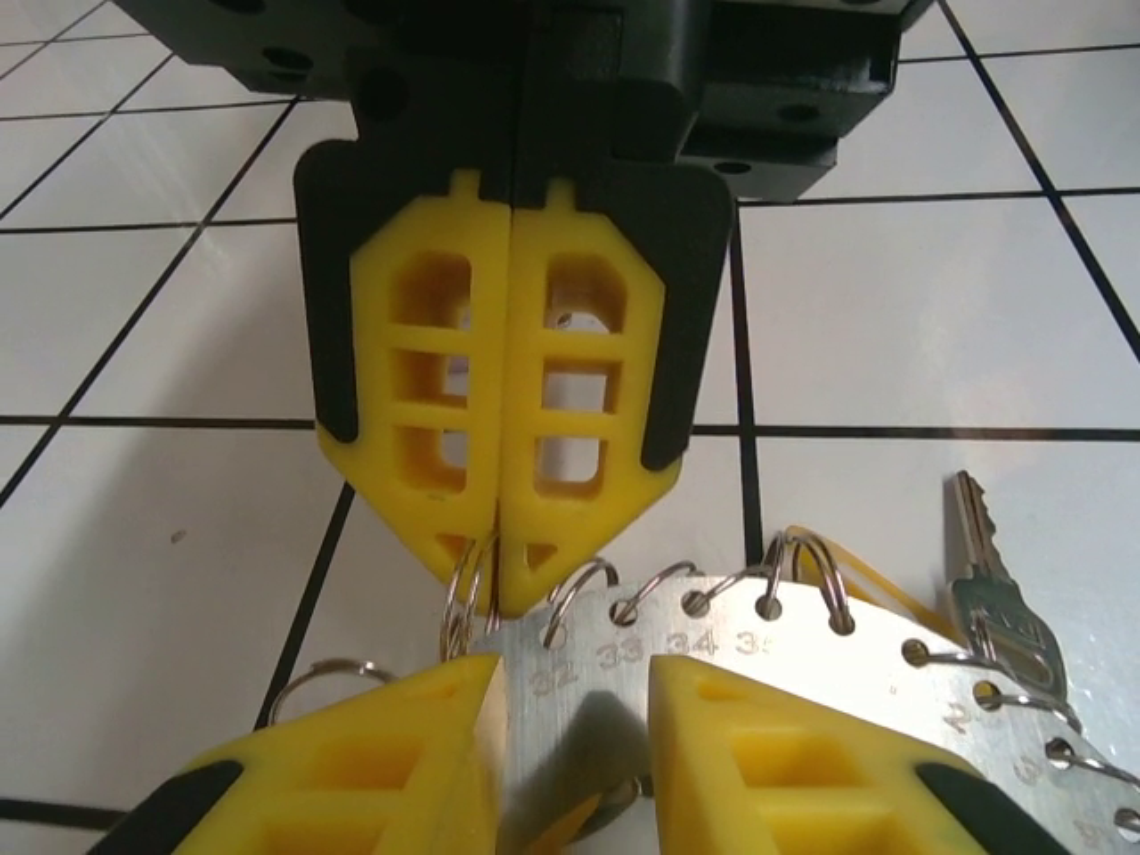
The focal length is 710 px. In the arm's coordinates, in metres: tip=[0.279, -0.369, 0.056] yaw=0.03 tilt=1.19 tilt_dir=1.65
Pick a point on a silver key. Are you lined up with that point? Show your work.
Silver key: pixel (1003, 631)
Going straight down, the gripper lands at: (587, 722)
Offset right in the image ~ 0.074 m
Offset up in the image ~ 0.020 m
Image right, in the arm's axes = (cos(yaw), sin(yaw)) = (cos(0.03), sin(0.03)) = (1.000, 0.030)
Image up, in the arm's axes = (-sin(yaw), cos(yaw)) = (-0.030, 1.000)
Move = offset right * image right + offset up * image up = 0.074 * (1.000, 0.030) + 0.020 * (-0.030, 1.000) = (0.073, 0.022) m
Goal = tip + move = (0.279, -0.369) + (0.073, 0.022) = (0.352, -0.347) m
Distance to move = sqrt(0.073**2 + 0.022**2) = 0.076 m
Lined up (within 0.02 m)? 0.076 >= 0.02, so no
